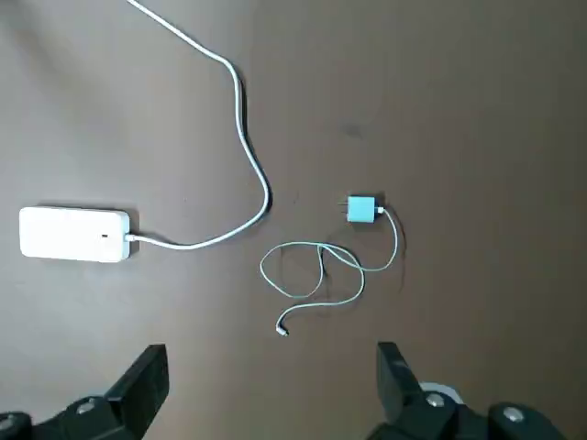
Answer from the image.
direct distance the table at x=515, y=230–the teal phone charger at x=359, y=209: 0.276 m
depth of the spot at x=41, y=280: 0.648 m
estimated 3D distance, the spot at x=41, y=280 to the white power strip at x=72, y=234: 0.127 m
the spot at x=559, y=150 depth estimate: 0.592 m
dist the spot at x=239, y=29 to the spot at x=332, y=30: 0.154 m
